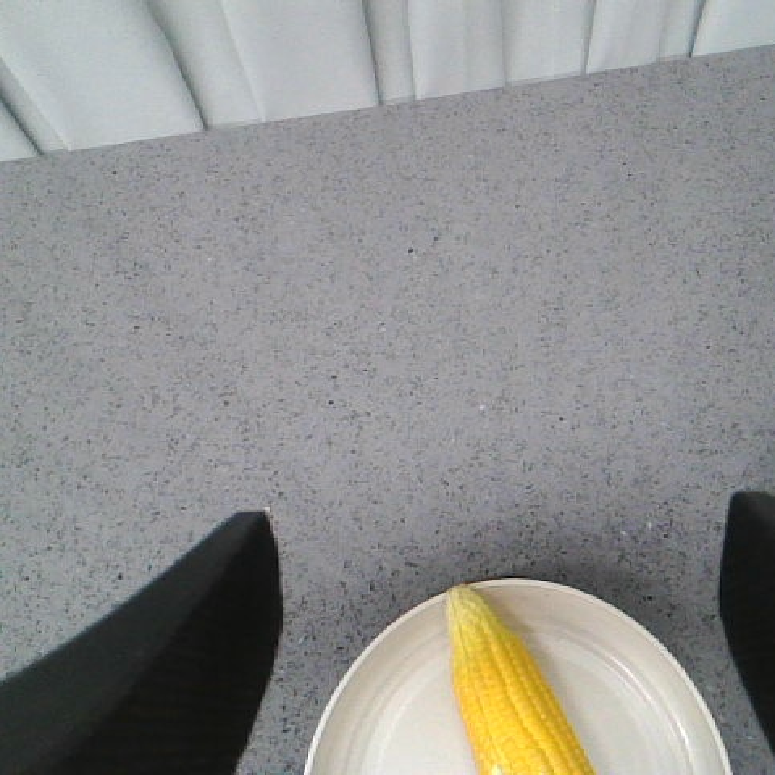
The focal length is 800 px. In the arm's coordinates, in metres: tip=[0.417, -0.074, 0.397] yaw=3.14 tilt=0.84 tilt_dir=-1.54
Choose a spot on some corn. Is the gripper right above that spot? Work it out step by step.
Corn: at (520, 733)
Where the gripper would land: (501, 686)
Gap right in the image ≈ 0.009 m
Gap up in the image ≈ -0.020 m
Image right, in the arm's axes = (cos(yaw), sin(yaw)) = (cos(3.14), sin(3.14)) = (-1.000, 0.002)
Image up, in the arm's axes = (-sin(yaw), cos(yaw)) = (-0.002, -1.000)
Move = gap right * image right + gap up * image up = 0.009 * (-1.000, 0.002) + (-0.020) * (-0.002, -1.000) = (-0.009, 0.020) m
Goal = tip + move = (0.417, -0.074) + (-0.009, 0.020) = (0.408, -0.054) m
Distance to move = sqrt((-0.009)^2 + 0.020^2) = 0.022 m
Lined up (within 0.02 m)? 0.022 >= 0.02, so no
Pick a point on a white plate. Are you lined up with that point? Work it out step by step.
White plate: at (638, 714)
Where the gripper would land: (501, 686)
Gap right in the image ≈ 0.068 m
Gap up in the image ≈ -0.010 m
Image right, in the arm's axes = (cos(yaw), sin(yaw)) = (cos(3.14), sin(3.14)) = (-1.000, 0.002)
Image up, in the arm's axes = (-sin(yaw), cos(yaw)) = (-0.002, -1.000)
Move = gap right * image right + gap up * image up = 0.068 * (-1.000, 0.002) + (-0.010) * (-0.002, -1.000) = (-0.068, 0.010) m
Goal = tip + move = (0.417, -0.074) + (-0.068, 0.010) = (0.349, -0.064) m
Distance to move = sqrt((-0.068)^2 + 0.010^2) = 0.069 m
Lined up (within 0.02 m)? 0.069 >= 0.02, so no
